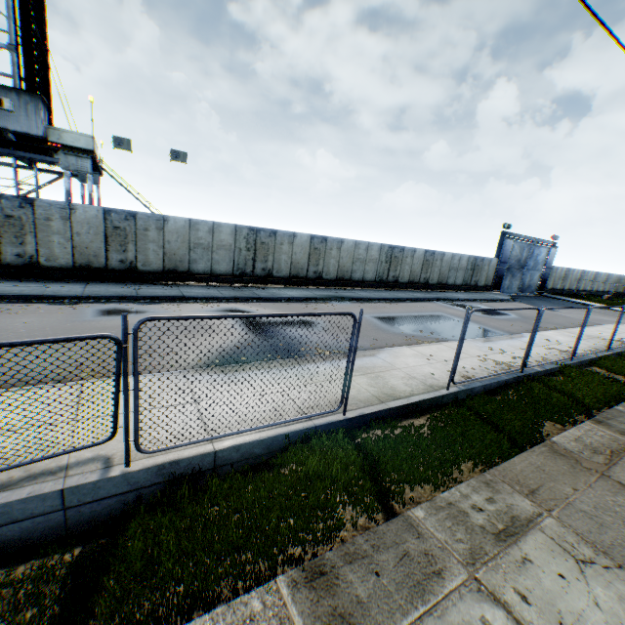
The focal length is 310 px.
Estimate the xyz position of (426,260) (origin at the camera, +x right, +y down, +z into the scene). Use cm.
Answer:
(951, -437, 2612)

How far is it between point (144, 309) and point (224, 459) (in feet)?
30.1

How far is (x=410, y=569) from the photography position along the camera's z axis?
3.47 m

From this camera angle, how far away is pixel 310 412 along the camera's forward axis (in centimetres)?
626

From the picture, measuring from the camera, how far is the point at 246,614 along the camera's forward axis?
2.88 meters

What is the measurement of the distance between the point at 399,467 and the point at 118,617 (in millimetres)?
3917

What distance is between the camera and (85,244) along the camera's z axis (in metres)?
14.2

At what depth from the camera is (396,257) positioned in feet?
79.8

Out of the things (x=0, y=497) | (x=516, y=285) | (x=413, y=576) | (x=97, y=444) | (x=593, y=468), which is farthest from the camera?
(x=516, y=285)

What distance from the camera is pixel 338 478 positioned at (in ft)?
15.1

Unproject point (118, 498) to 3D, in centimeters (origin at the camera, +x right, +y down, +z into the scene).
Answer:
(-267, 256, 430)

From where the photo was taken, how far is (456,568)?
3547mm

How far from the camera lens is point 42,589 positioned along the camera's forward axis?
2.92 m

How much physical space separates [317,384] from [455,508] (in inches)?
148

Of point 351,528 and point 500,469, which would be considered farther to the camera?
point 500,469

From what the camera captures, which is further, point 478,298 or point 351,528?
point 478,298

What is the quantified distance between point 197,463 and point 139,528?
107cm

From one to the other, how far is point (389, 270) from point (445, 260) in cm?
667

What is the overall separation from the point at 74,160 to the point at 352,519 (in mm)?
21578

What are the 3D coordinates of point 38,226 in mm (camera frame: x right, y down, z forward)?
(-11614, -3664, 13250)

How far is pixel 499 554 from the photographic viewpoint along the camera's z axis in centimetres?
379

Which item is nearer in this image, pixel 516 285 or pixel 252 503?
pixel 252 503

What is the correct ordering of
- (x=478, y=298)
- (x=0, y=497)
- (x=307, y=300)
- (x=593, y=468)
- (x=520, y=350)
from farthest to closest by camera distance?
(x=478, y=298) > (x=307, y=300) > (x=520, y=350) > (x=593, y=468) > (x=0, y=497)
